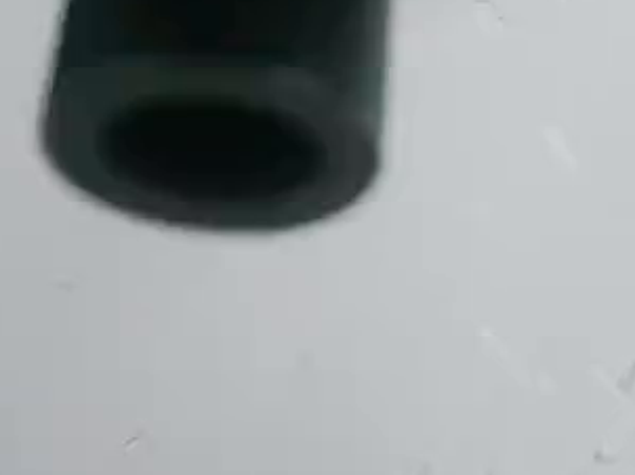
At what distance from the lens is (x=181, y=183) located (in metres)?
0.073

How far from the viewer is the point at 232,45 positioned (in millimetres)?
61

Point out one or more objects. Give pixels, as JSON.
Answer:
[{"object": "short black cylindrical sleeve", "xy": [215, 114]}]

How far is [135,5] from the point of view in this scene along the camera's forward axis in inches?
2.46

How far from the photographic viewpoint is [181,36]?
0.201ft
